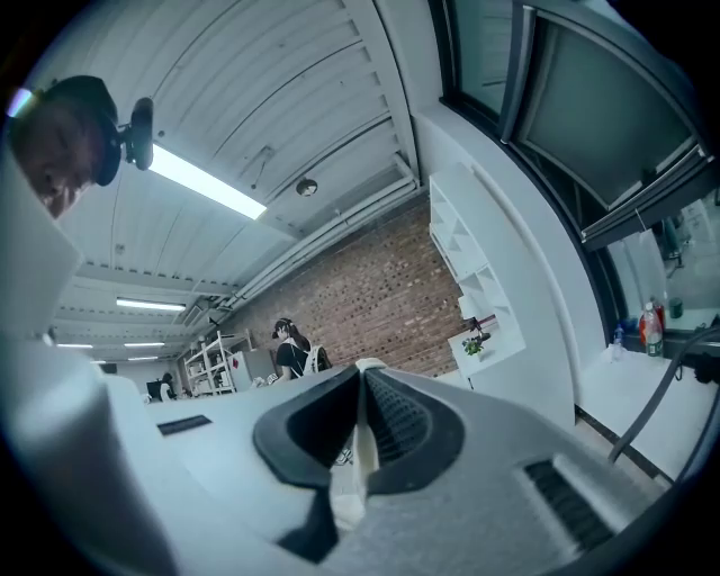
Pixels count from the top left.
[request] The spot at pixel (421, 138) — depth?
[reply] approx. 1.35 m
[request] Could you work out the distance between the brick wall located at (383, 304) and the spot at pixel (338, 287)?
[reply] approx. 0.69 m
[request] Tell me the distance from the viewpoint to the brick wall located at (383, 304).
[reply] approx. 2.12 m
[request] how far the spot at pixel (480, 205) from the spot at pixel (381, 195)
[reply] approx. 1.26 m
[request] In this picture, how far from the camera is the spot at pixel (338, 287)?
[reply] approx. 2.38 m
